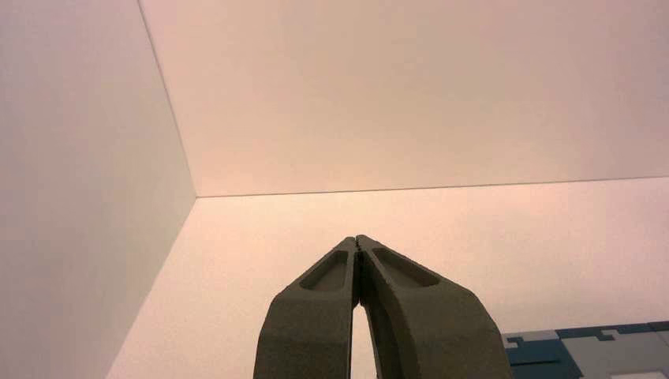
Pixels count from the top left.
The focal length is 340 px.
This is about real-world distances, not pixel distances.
the spot at pixel (630, 28) distance from the spot at pixel (401, 39) ... 37 cm.
excess range of the spot at pixel (467, 127) relative to the spot at pixel (401, 39) ... 9 cm.
farther from viewpoint the spot at pixel (86, 104) vs the spot at pixel (536, 35) ... The spot at pixel (536, 35).
nearer of the spot at pixel (82, 335) and the spot at pixel (228, 24) ... The spot at pixel (82, 335).
